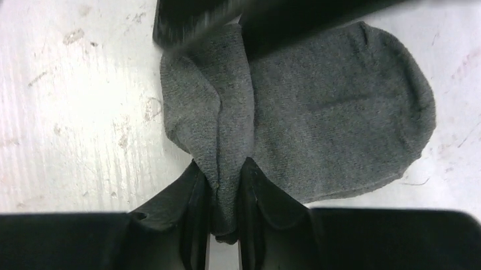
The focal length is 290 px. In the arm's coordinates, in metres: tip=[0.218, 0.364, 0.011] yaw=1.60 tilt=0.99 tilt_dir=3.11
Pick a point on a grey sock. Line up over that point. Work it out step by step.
Grey sock: at (339, 89)
Where the gripper would land: (223, 161)
Gap right in the image ≈ 0.068 m
Gap up in the image ≈ 0.042 m
Image right, in the arm's axes = (cos(yaw), sin(yaw)) = (cos(1.60), sin(1.60)) = (-0.029, 1.000)
Image up, in the arm's axes = (-sin(yaw), cos(yaw)) = (-1.000, -0.029)
Move = gap right * image right + gap up * image up = 0.068 * (-0.029, 1.000) + 0.042 * (-1.000, -0.029) = (-0.044, 0.067) m
New position = tip + move = (0.218, 0.364) + (-0.044, 0.067) = (0.174, 0.431) m
Length of the move = sqrt((-0.044)^2 + 0.067^2) = 0.080 m
Lined up before moving (within 0.02 m)? 0.080 >= 0.02, so no
